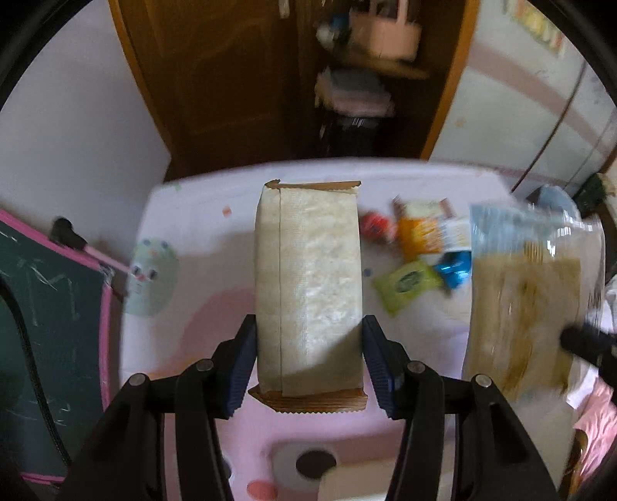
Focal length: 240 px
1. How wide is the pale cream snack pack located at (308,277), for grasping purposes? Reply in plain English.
For the pale cream snack pack located at (308,277), the width is 0.053 meters.
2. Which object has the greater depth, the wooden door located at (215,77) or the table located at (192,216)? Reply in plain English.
Of the pair the wooden door located at (215,77) and the table located at (192,216), the one farther out is the wooden door.
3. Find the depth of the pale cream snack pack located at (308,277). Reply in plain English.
Measured from the camera, the pale cream snack pack located at (308,277) is 0.115 meters away.
